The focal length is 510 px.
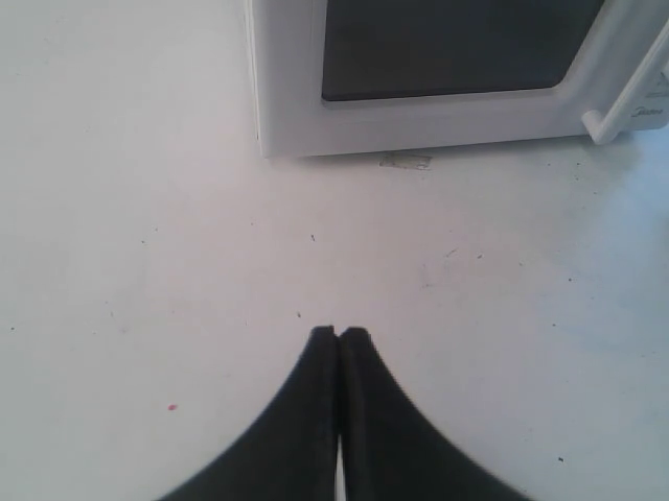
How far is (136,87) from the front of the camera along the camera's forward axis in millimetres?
563

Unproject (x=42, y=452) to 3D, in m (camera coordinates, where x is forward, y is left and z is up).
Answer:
(0.329, 0.184, -0.143)

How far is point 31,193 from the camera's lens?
46.2 centimetres

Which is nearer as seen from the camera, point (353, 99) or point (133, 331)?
point (133, 331)

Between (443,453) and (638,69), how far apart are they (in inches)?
18.57

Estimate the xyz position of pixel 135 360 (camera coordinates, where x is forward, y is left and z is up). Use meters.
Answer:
(0.373, 0.142, -0.096)

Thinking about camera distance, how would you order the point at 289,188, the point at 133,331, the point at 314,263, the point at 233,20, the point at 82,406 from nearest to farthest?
the point at 82,406 < the point at 133,331 < the point at 314,263 < the point at 289,188 < the point at 233,20

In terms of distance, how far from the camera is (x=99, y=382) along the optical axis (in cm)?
36.2

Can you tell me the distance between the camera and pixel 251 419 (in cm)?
35.0

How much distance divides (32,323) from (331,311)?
8.80 inches

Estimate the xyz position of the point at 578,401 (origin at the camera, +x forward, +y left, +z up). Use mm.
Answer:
(375, -177, -126)

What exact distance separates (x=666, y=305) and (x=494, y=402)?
185mm

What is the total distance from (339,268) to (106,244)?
0.196 m

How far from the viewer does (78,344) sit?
378 mm

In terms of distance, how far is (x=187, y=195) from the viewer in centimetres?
47.3

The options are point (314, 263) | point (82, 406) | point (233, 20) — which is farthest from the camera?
point (233, 20)

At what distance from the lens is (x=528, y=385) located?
380 mm

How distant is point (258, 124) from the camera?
45.8 centimetres

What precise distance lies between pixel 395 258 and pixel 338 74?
0.162m

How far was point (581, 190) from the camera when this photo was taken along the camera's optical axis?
0.515 metres

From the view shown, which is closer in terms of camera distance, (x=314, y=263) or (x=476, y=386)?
(x=476, y=386)

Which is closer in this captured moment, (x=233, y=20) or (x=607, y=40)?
(x=607, y=40)

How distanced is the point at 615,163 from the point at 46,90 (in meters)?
0.604
